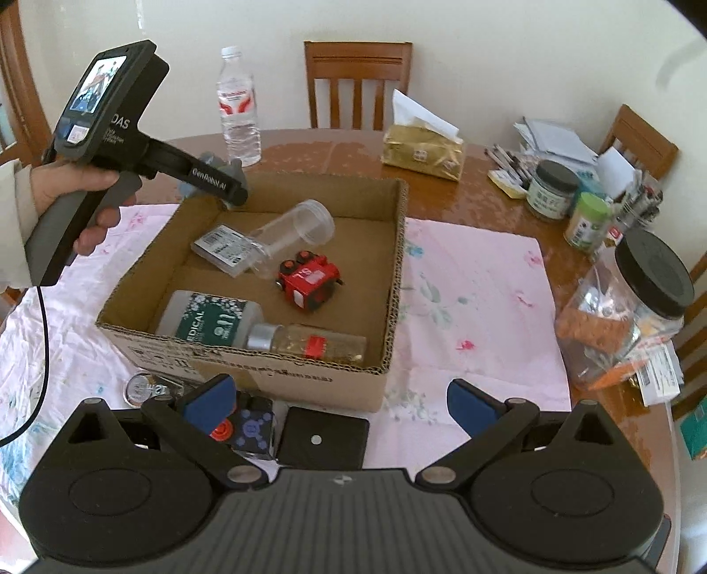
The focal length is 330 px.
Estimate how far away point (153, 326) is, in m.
0.304
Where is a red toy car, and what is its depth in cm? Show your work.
Position in the image: (308, 277)
Opposite edges: (287, 260), (329, 297)
Span in the image = sqrt((329 - 287)^2 + (297 - 260)^2) = 56 px
Real span ≈ 5.3 cm
Distance from the camera = focal length * real span / span in the image = 330 * 5.3 / 56 = 31.2 cm
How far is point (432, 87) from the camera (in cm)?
101.2
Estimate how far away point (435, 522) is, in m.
0.043
